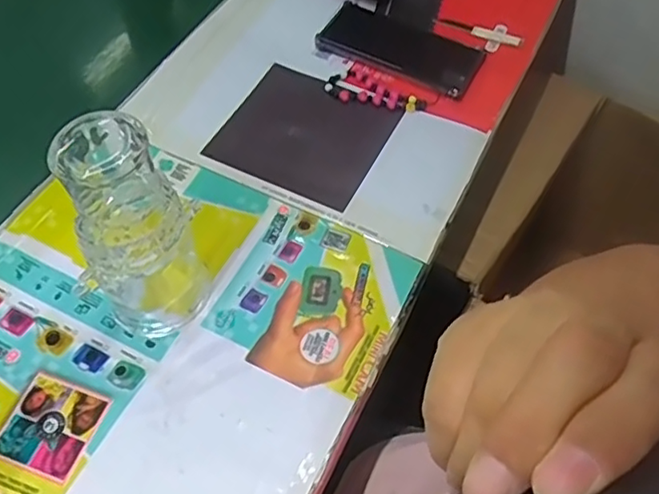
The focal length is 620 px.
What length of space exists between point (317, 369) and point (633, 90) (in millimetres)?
687

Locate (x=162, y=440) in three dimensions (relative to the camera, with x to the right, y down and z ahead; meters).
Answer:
(-0.114, 0.133, 0.428)

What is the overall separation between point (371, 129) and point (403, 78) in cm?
8.0

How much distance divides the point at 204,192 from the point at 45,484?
0.842 ft

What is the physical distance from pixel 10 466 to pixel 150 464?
94 mm

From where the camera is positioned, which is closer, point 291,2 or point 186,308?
point 186,308

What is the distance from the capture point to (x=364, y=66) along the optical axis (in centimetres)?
62.8

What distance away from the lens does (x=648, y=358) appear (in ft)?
0.495

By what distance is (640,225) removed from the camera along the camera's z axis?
90.1 cm

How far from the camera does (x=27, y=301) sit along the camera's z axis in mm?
485

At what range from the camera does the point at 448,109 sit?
1.971ft

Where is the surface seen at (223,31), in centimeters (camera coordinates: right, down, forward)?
(-11.4, -23.1, 66.0)

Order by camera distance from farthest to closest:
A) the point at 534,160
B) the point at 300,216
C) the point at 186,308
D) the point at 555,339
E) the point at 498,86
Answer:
the point at 534,160
the point at 498,86
the point at 300,216
the point at 186,308
the point at 555,339

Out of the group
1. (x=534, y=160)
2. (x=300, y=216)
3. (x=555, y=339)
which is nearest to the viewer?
(x=555, y=339)

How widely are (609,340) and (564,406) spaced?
2.0 centimetres

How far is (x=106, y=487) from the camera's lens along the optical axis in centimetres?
40.8

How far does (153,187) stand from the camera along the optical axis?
15.25 inches

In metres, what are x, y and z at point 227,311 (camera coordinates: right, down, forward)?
(-0.080, 0.050, 0.485)

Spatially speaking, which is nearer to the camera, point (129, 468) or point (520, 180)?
point (129, 468)

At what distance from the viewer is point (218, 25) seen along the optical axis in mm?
662

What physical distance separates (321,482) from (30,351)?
23.5 centimetres

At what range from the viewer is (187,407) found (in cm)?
44.2

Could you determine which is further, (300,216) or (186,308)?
(300,216)
